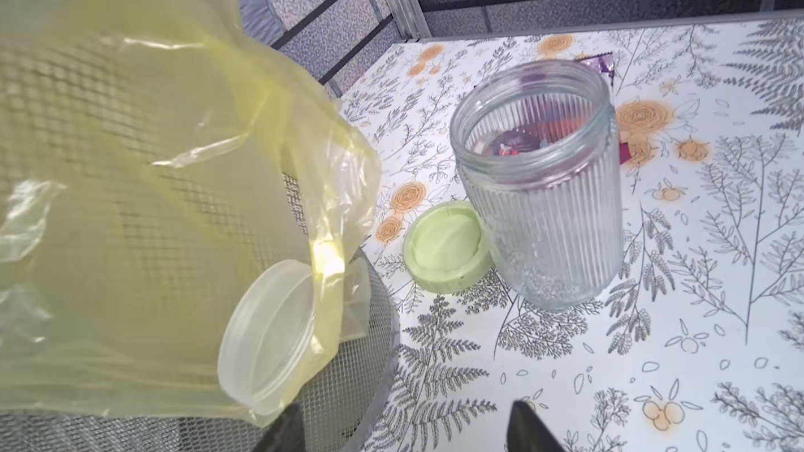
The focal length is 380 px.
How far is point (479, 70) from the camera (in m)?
0.50
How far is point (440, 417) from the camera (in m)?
0.24
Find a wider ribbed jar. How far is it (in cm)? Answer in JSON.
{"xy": [532, 125], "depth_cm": 21.3}
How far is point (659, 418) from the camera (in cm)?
19.8
